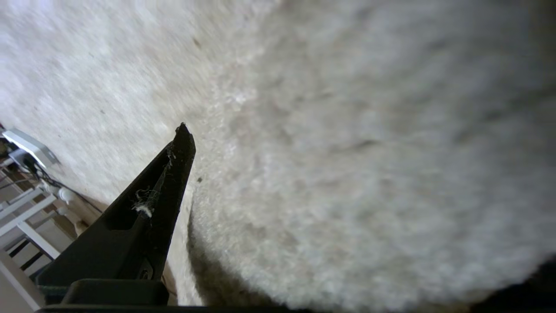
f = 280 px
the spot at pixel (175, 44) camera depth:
0.185 m
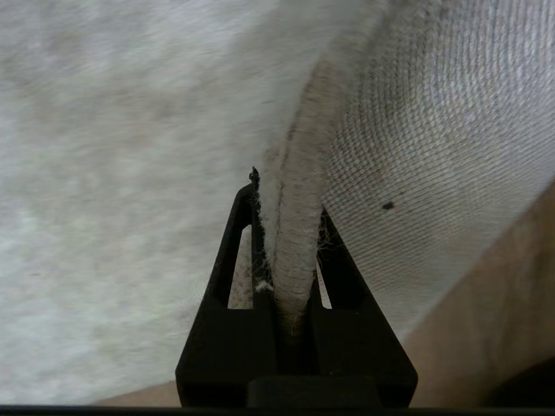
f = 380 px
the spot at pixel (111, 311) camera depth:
0.361 m
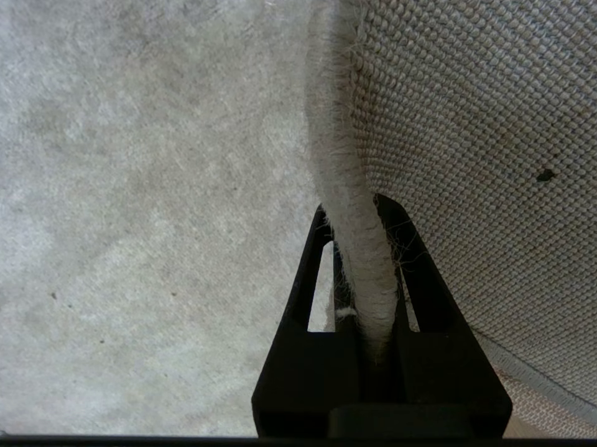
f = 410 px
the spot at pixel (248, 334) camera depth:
0.338 m
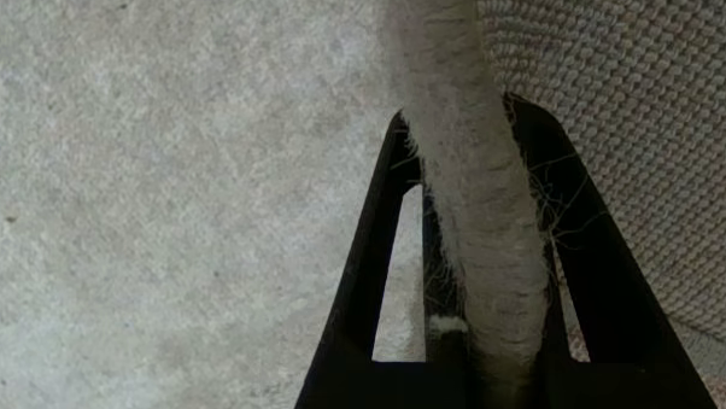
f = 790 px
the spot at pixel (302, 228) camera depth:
0.310 m
